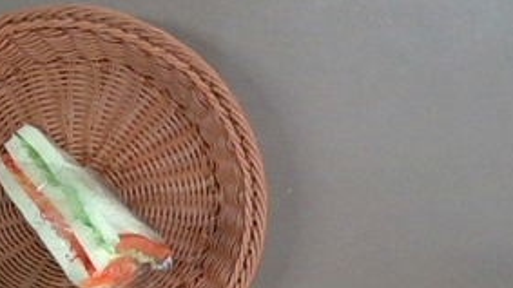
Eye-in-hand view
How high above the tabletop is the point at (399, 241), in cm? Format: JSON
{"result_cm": 0.0}
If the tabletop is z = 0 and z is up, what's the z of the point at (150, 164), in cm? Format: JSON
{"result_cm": 1.8}
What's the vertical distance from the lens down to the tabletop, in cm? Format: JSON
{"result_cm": 56.8}
